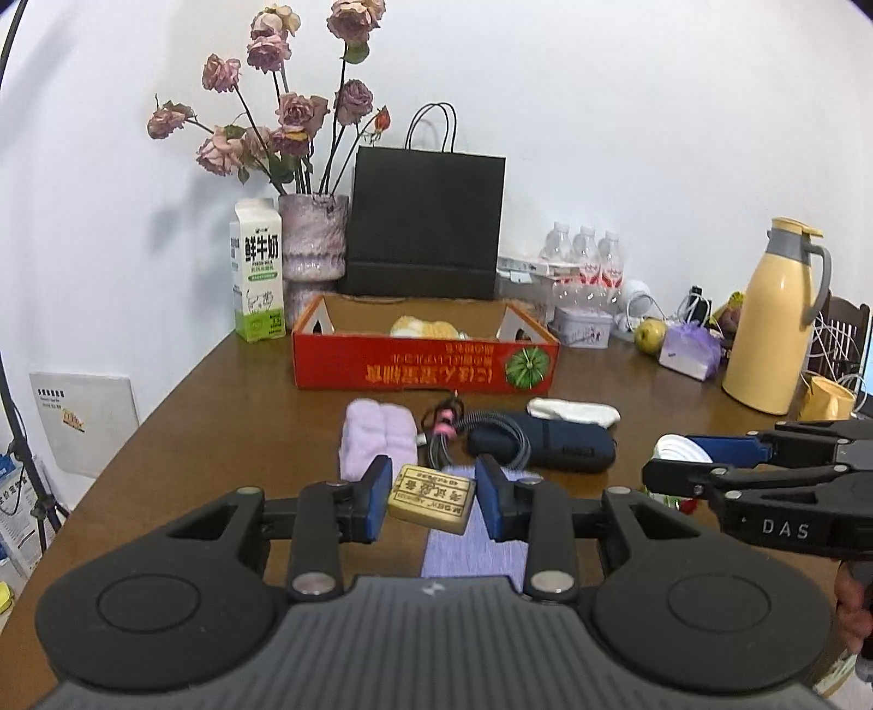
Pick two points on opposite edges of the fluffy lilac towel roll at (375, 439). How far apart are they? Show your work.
Actual span: about 5.9 cm
Edges: (341, 439), (415, 439)
Span in the image = 415 - 341 = 74 px
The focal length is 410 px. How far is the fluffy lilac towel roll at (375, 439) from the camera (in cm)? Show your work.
Depth = focal length * actual span / span in the image = 410 * 5.9 / 74 = 32.7 cm
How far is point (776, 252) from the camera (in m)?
0.46
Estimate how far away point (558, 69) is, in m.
0.66
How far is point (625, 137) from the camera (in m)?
0.72
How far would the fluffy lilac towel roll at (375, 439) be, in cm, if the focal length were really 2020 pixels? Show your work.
Depth = focal length * actual span / span in the image = 2020 * 5.9 / 74 = 161.1 cm
